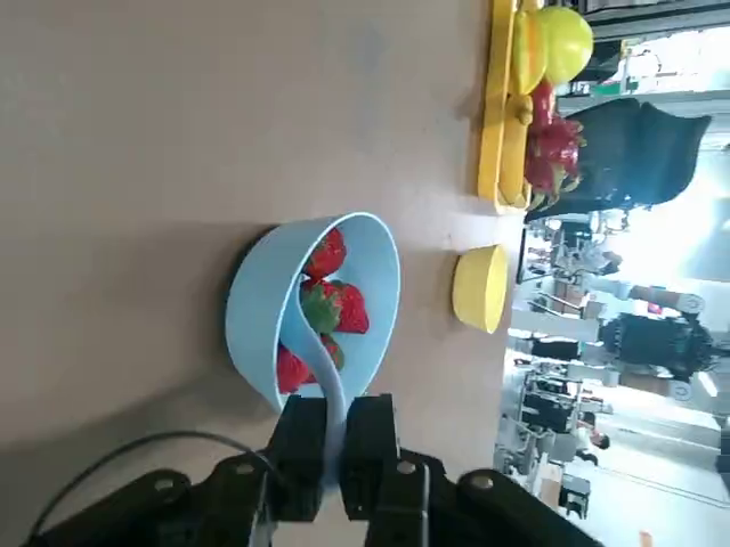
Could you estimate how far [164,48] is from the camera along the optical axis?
18.0 cm

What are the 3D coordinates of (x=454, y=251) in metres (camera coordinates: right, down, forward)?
(0.107, -0.034, 0.553)

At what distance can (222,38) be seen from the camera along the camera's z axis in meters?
0.206

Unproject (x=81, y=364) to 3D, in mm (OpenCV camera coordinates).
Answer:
(-110, 33, 167)

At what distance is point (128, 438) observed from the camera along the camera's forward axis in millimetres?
188

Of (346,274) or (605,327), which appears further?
(605,327)

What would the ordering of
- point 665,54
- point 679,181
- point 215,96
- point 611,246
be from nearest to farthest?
point 215,96 < point 679,181 < point 665,54 < point 611,246

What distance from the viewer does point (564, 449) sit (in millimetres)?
5338

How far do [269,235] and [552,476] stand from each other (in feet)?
9.453

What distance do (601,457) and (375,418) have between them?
7.653 m

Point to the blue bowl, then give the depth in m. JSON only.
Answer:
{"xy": [258, 295], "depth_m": 0.200}

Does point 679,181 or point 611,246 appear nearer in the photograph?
point 679,181

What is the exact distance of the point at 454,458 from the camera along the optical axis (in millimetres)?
687

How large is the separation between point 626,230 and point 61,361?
670.1cm

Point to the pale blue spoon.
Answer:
[319, 364]

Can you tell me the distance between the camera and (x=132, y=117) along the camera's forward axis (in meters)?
0.173

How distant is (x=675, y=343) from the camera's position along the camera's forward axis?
206.6 cm

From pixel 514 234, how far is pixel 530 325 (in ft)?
5.805

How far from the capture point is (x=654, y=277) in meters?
5.921
